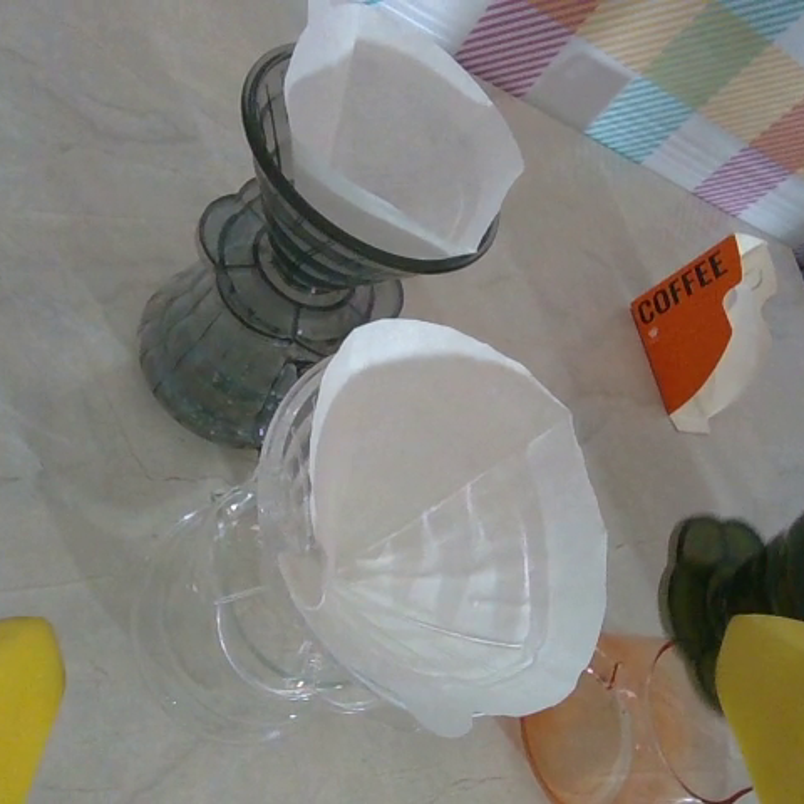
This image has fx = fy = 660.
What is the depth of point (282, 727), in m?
0.30
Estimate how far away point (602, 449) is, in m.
0.50
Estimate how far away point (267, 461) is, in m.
0.16
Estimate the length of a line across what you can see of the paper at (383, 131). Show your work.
Physical size: about 8.7 cm
Edge pixels: (286, 73), (502, 202)
Size in the image = sqrt((502 - 286)^2 + (202 - 73)^2) = 252 px
